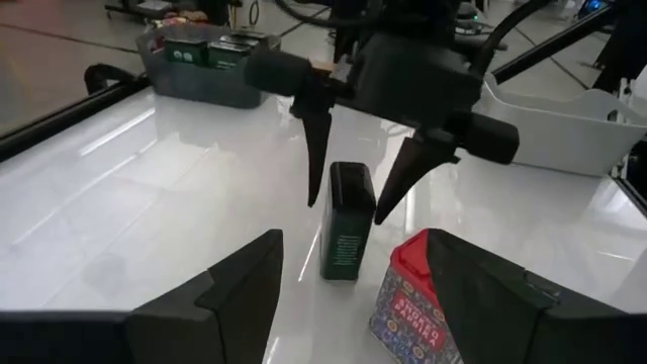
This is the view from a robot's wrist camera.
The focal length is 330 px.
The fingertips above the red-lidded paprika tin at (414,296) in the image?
Yes.
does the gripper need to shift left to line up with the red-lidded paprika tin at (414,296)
no
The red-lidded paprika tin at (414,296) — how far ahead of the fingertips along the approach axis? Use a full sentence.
Along the gripper's pointing direction, the red-lidded paprika tin at (414,296) lies ahead of the fingertips by 6.0 cm.
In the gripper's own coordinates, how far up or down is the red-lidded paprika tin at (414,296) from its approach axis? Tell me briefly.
You'd move 7.0 cm down.
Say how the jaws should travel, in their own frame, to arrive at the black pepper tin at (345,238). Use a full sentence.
Move the gripper 0.3 cm right, 6.3 cm down and 11.6 cm forward.
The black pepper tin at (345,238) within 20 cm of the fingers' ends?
yes
